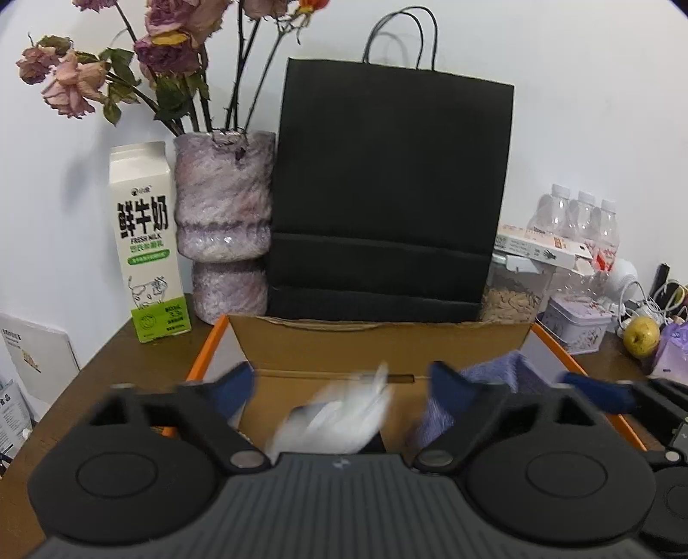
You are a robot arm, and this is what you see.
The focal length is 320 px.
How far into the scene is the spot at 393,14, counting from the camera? 302 millimeters
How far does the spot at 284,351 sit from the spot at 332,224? 144 millimeters
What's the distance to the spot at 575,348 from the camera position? 363 millimeters
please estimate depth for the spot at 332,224 343 millimeters
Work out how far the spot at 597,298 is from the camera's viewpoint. 440 millimeters
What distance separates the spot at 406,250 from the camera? 349 millimeters
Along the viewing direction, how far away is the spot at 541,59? 329 millimeters
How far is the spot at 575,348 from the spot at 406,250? 292 millimeters
